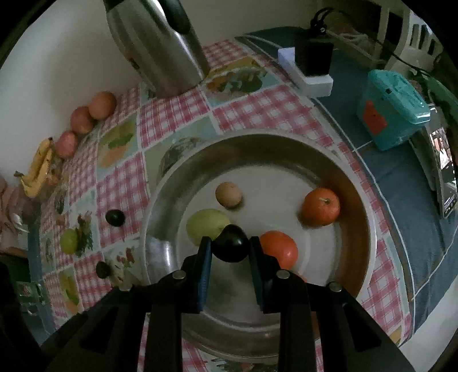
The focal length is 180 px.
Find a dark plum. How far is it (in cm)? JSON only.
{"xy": [231, 247], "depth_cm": 11.3}
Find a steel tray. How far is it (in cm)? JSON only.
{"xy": [355, 200], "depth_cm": 13.3}
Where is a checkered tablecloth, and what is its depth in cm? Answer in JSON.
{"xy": [177, 106], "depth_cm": 25.6}
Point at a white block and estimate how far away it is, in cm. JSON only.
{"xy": [309, 77], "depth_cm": 18.3}
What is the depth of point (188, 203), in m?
0.198
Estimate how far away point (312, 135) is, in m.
0.188
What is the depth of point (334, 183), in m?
0.151
